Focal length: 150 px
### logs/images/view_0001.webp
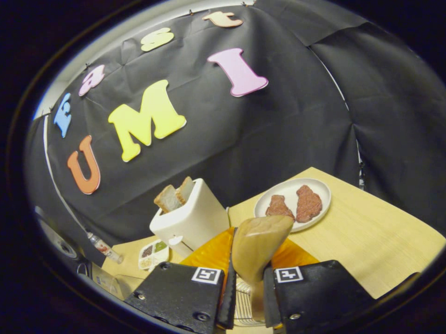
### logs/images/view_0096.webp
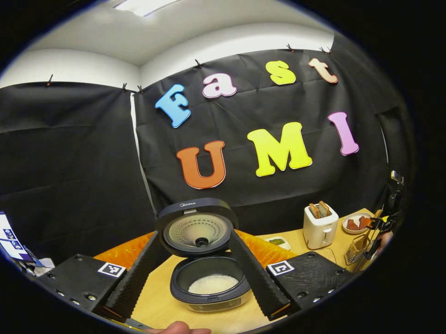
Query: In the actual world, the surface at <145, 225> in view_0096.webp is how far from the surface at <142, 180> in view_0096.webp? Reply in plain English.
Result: 14 in or so.
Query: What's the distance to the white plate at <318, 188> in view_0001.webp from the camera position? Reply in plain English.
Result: About 13 in.
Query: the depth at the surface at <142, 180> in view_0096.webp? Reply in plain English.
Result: Maybe 36 in.
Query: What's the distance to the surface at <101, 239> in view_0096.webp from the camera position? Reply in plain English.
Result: 21 in, roughly.
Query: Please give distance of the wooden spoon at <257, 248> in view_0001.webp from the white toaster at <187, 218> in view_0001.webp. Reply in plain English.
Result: I'd say 8 in.
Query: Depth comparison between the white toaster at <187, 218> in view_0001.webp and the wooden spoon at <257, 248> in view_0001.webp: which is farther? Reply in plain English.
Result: The white toaster, it's more distant.
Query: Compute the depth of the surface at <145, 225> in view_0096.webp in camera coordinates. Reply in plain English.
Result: Depth: 33 in.
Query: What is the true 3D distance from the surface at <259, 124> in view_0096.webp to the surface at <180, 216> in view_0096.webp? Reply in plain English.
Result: It comes to 28 in.
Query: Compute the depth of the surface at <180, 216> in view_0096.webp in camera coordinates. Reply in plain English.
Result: I'd estimate 12 in.
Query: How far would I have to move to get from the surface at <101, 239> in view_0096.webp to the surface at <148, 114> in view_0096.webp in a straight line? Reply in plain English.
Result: The distance is about 41 in.
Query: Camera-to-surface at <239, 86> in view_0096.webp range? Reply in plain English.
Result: 33 in from the camera.
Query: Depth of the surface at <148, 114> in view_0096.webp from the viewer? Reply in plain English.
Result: Maybe 38 in.
